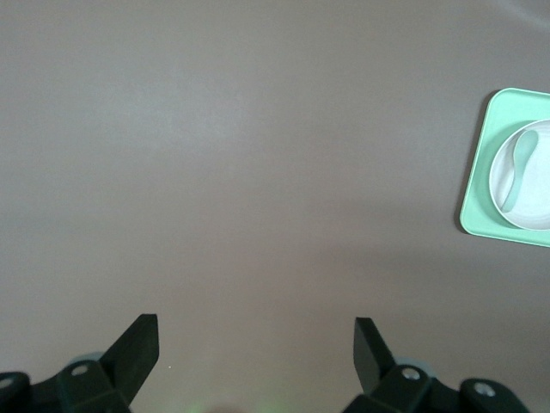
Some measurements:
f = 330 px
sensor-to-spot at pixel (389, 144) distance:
604 mm.
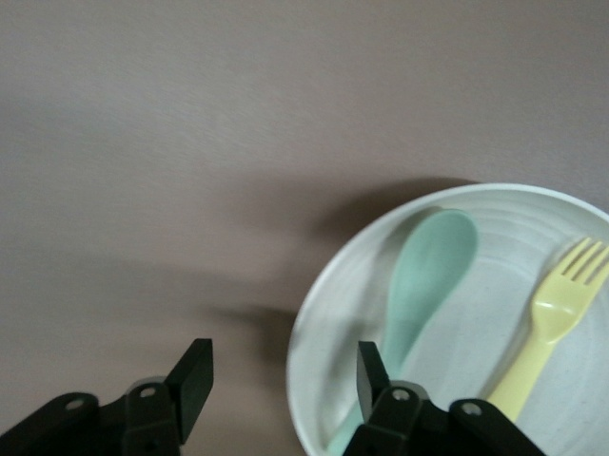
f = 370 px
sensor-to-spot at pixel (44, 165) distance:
188 mm.
